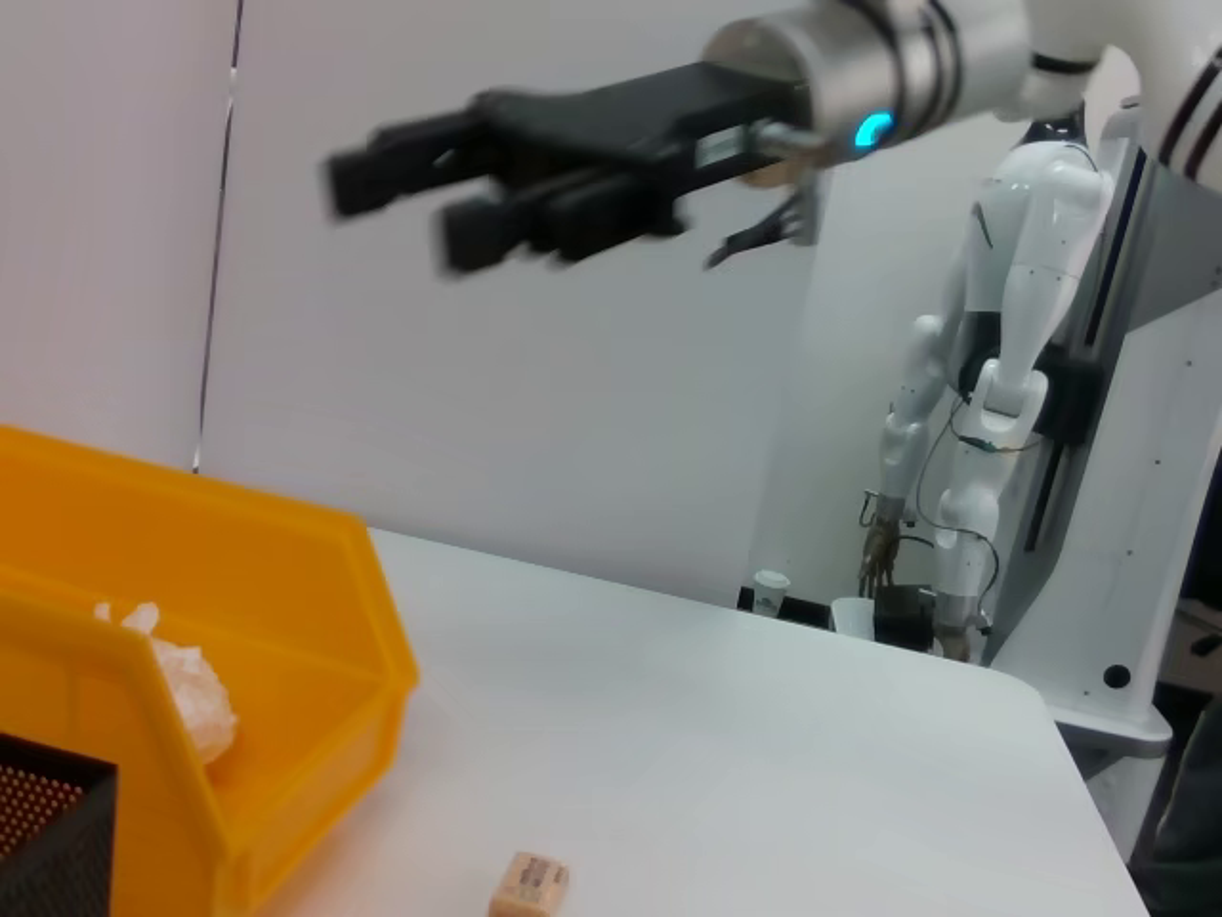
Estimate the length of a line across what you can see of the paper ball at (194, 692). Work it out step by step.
Physical size ≈ 6.5 cm
Edges: (143, 604), (227, 748)
Size in pixels = sqrt((227 - 143)^2 + (748 - 604)^2) = 167 px
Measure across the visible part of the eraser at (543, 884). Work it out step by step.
Physical size ≈ 2.6 cm
Edges: (499, 884), (568, 884)
Size in pixels = 568 - 499 = 69 px
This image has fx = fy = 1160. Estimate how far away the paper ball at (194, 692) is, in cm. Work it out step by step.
Depth = focal length * physical size / size in pixels = 1160 * 6.5 / 167 = 45.1 cm
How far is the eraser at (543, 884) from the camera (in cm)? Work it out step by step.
Depth = focal length * physical size / size in pixels = 1160 * 2.6 / 69 = 43.7 cm
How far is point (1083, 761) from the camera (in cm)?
200.5
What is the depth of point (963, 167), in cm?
247.0
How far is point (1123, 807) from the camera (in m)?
2.013
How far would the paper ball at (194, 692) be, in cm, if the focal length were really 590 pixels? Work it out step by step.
Depth = focal length * physical size / size in pixels = 590 * 6.5 / 167 = 23.0 cm
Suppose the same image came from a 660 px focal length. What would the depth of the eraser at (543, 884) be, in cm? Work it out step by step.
Depth = focal length * physical size / size in pixels = 660 * 2.6 / 69 = 24.9 cm
